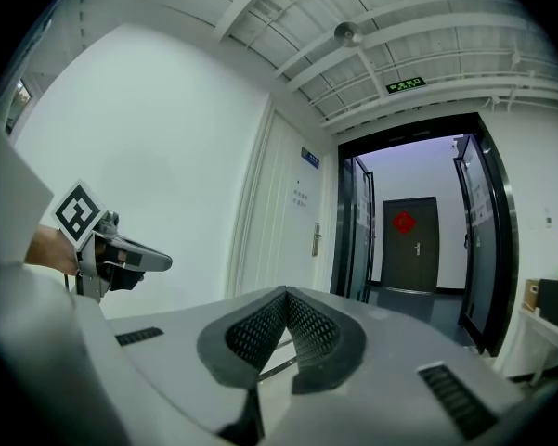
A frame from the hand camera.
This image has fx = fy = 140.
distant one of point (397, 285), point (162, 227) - Point (397, 285)
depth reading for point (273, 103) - 103.9 centimeters
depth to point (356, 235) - 160.9 centimeters
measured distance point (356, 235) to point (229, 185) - 154.3 centimeters
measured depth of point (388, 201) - 326.5 centimeters
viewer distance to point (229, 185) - 78.8 centimeters
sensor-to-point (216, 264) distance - 71.7 centimeters
